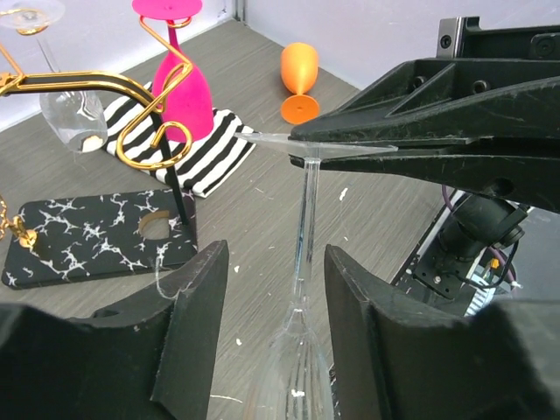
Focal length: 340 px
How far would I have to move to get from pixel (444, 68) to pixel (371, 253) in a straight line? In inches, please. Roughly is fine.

17 inches

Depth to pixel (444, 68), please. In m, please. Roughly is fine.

0.15 meters

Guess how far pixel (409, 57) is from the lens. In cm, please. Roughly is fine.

73 centimeters

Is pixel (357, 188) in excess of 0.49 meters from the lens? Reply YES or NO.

YES

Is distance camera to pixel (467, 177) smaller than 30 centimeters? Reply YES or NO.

YES

